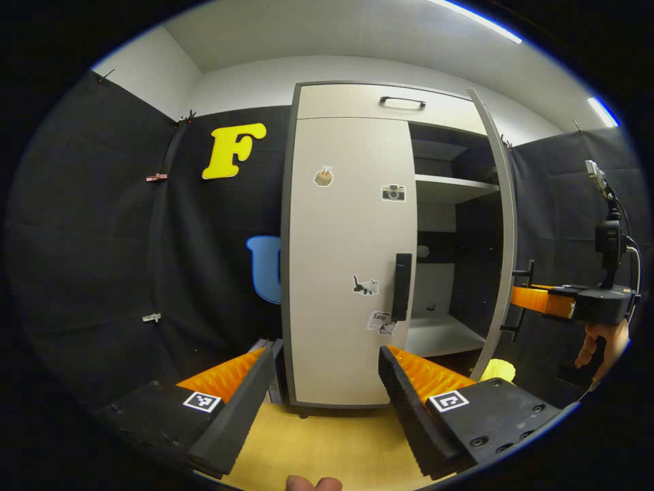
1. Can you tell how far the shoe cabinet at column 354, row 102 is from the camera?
about 40.5 centimeters
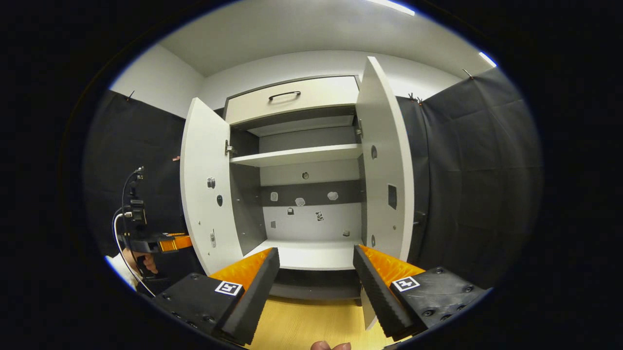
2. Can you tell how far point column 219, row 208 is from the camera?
about 40.9 centimeters
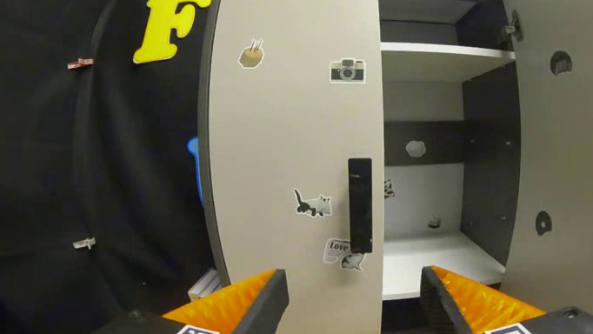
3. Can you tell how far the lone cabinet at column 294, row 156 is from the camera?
about 37.6 centimeters
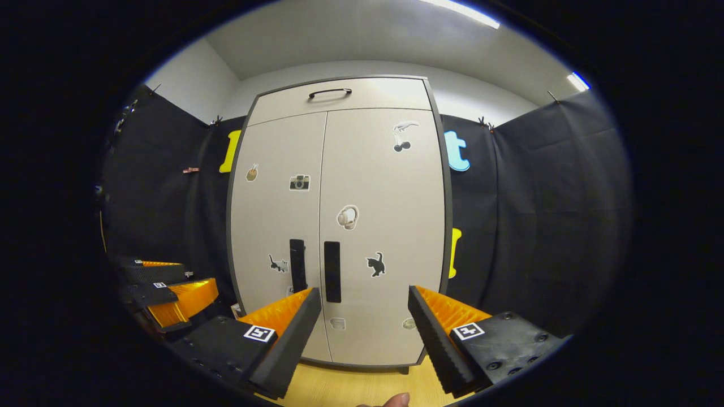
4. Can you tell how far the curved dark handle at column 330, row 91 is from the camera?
about 35.4 centimeters
